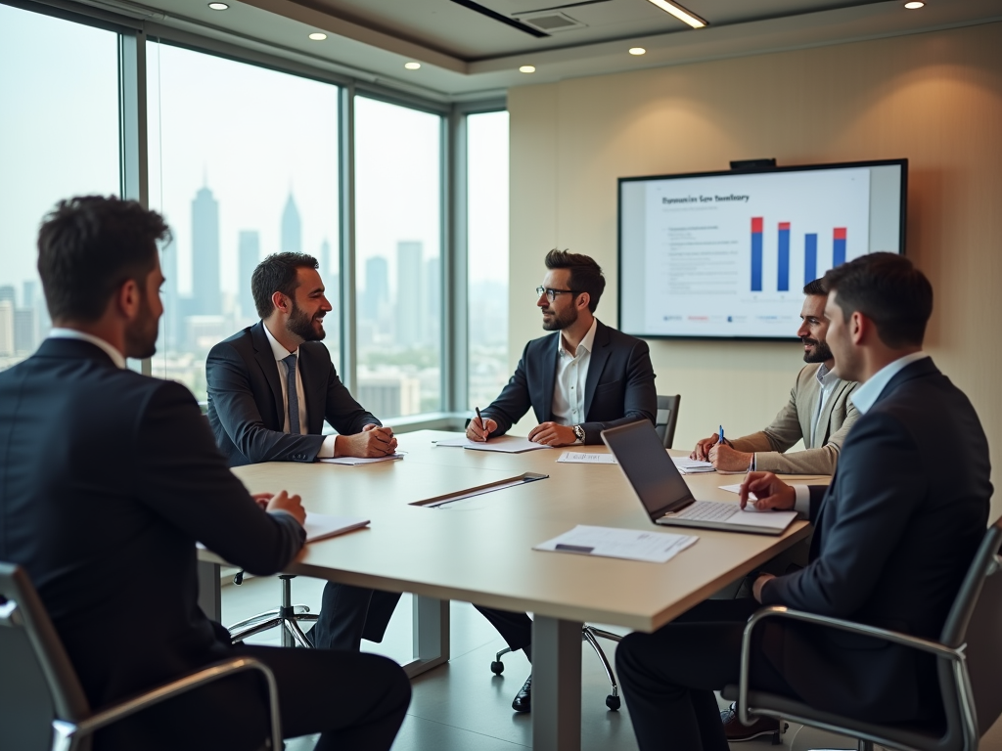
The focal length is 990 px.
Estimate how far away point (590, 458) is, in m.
3.623
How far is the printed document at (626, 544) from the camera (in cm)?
222.0
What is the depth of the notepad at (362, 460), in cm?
352.7
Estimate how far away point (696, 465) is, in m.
3.378
